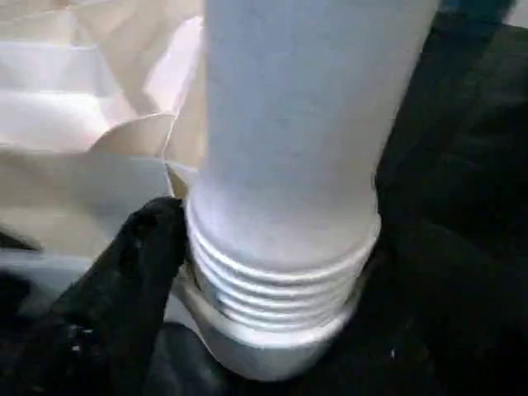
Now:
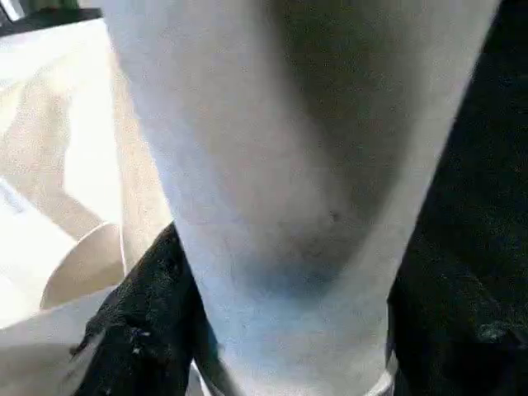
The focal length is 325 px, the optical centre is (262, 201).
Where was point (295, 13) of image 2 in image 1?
out of view
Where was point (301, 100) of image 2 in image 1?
out of view
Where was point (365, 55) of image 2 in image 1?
out of view
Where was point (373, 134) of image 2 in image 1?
out of view
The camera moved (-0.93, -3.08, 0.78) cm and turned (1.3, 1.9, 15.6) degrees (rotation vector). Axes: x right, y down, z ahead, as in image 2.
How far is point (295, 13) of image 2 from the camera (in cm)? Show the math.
Same point in image 1: out of view, so can't triangulate
Depth by eye ≈ 3.5 cm
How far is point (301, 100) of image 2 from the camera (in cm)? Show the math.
Same point in image 1: out of view, so can't triangulate
Depth by eye ≈ 4.0 cm
